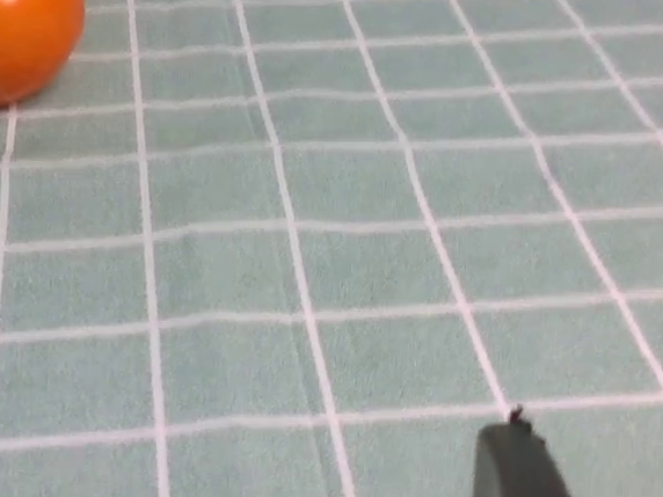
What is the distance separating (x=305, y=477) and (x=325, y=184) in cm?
13.1

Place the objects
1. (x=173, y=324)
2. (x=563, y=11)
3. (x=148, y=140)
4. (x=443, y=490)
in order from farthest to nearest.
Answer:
1. (x=563, y=11)
2. (x=148, y=140)
3. (x=173, y=324)
4. (x=443, y=490)

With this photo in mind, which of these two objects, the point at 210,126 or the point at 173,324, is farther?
the point at 210,126

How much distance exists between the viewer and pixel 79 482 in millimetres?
276

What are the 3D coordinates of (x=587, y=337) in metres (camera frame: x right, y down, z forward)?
(0.077, 0.027, 0.331)

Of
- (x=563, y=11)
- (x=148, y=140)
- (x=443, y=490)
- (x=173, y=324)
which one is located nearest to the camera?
(x=443, y=490)

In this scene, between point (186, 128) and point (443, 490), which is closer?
point (443, 490)

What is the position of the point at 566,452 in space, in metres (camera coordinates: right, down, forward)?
(0.063, 0.056, 0.296)

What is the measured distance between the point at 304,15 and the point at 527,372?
0.742 ft

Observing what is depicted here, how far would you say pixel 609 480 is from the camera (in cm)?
29.0

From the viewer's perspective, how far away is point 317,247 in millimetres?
355

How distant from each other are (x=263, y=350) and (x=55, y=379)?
63 mm

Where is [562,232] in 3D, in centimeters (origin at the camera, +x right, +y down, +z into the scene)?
(7.8, -0.6, 37.0)

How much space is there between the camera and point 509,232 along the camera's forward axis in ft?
1.21

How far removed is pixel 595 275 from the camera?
35.4 centimetres

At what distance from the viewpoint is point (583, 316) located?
33.8 centimetres

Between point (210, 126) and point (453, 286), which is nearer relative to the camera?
point (453, 286)

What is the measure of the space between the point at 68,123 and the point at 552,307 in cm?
19.5

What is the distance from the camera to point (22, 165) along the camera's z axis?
379 millimetres

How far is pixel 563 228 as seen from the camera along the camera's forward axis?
1.218 feet

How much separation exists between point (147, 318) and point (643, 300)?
0.514ft

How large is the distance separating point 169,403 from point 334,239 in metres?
0.09

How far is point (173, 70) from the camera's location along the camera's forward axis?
0.44 m
